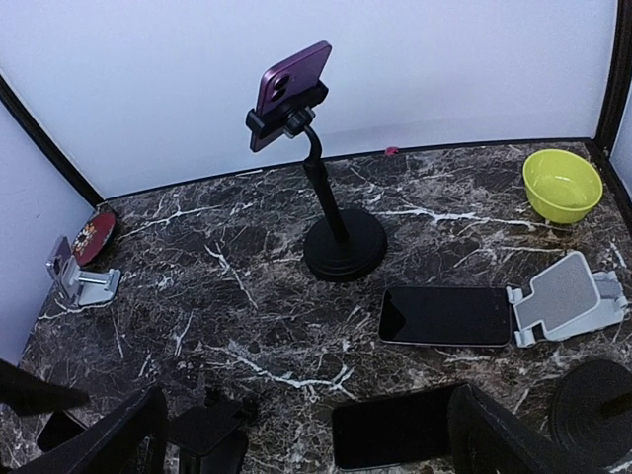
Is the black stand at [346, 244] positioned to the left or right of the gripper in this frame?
right
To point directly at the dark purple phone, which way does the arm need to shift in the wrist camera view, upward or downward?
up
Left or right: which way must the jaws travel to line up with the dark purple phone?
left
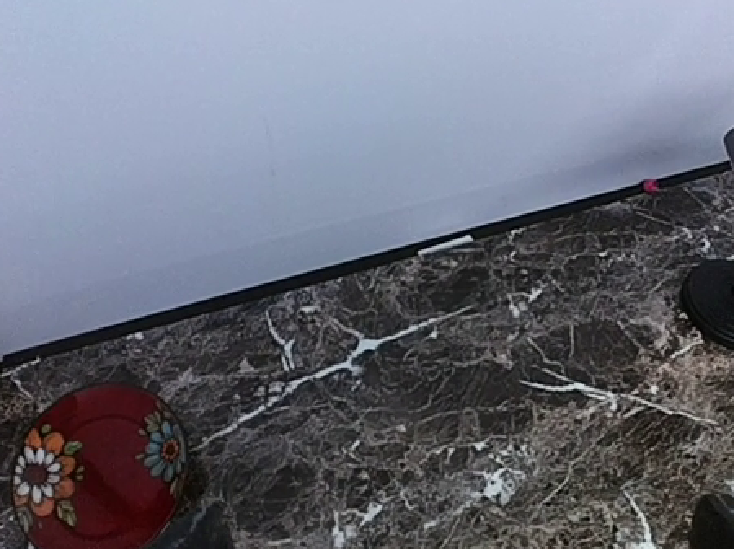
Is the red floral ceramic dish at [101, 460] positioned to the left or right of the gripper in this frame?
left
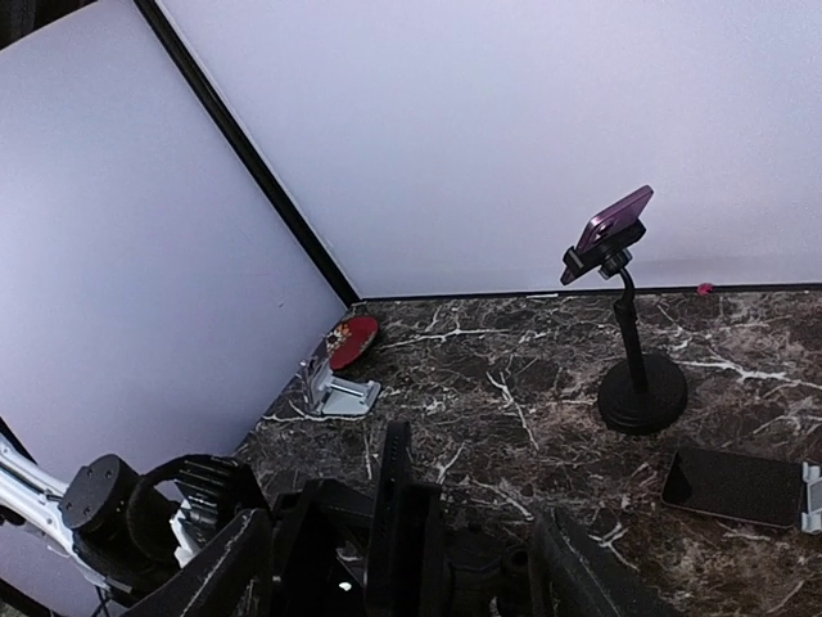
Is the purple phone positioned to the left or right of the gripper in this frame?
right
